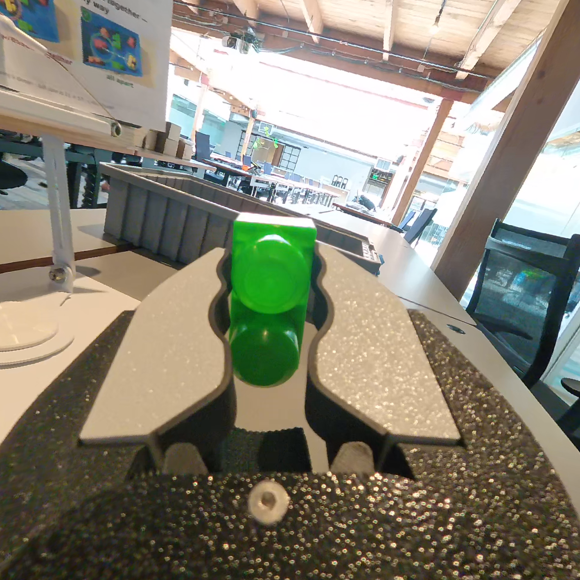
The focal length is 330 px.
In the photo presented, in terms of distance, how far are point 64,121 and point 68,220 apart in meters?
0.088

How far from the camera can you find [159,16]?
267 mm

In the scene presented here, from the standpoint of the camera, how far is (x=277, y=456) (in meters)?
0.217

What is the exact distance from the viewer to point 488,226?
5.436ft

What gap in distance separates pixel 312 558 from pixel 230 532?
0.038ft

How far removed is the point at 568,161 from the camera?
378.8 cm

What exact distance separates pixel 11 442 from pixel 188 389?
3.2 centimetres

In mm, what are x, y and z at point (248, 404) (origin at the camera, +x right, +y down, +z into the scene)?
(-33, 86, 252)

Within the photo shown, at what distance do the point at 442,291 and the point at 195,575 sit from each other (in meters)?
1.004

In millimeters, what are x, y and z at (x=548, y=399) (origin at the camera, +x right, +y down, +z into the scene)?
(916, 387, 1254)

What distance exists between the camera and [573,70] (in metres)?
1.429

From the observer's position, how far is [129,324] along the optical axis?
8.5cm

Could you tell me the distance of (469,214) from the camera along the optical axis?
5.454 feet

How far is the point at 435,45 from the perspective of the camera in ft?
16.390

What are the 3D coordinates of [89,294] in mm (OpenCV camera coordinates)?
(-196, 3, 309)

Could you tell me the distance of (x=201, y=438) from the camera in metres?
0.071

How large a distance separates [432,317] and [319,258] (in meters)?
0.611
